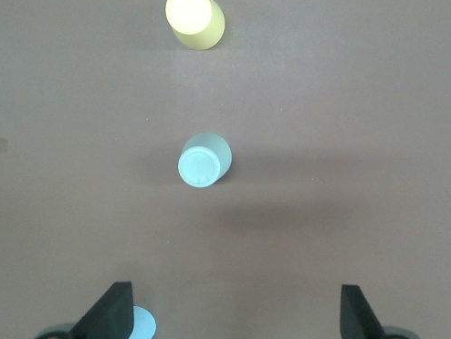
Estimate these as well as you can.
Moving your eyes upward from the bottom of the picture, which do you hit first: the blue cup near column 207, row 157 or the yellow cup near column 194, row 16?

the blue cup

Reading the camera's view from left to right, is the gripper reached after the blue cup near column 207, row 157?

yes

